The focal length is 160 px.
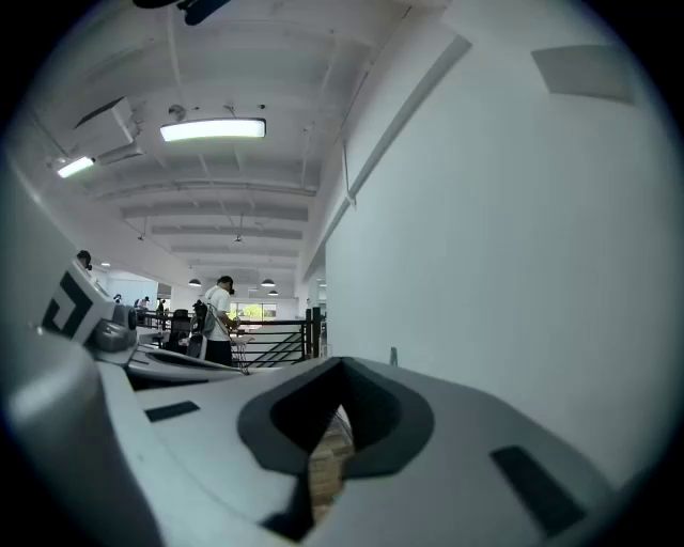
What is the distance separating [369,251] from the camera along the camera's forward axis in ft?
3.270

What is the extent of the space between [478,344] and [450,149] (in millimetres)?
655

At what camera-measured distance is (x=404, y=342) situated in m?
0.641

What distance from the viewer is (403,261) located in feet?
2.270

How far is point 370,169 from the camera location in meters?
1.011

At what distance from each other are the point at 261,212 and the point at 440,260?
3790mm

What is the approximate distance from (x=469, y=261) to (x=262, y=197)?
3606 millimetres

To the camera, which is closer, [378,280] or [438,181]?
[438,181]

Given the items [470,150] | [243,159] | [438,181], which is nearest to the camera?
[470,150]

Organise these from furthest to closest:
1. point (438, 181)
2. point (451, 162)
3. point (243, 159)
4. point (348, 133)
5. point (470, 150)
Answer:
point (243, 159)
point (348, 133)
point (438, 181)
point (451, 162)
point (470, 150)

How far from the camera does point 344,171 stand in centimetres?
131.2

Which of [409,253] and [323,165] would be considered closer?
[409,253]

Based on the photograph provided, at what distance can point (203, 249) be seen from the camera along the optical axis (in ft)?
15.048

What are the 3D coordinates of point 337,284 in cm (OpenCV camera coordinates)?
(-5.2, 11.4, 157.3)

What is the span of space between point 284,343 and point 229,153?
4.036 meters

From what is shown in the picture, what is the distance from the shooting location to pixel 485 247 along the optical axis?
356 mm

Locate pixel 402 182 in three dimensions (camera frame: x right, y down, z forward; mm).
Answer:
(294, -447, 706)

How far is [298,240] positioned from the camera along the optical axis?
4.922m

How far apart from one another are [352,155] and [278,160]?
152.0cm

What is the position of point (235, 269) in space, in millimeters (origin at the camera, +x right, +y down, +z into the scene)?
(-3796, -119, 5137)

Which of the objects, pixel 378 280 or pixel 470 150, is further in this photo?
pixel 378 280

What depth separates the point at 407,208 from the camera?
67.4 centimetres

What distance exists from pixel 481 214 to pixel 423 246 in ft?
0.803
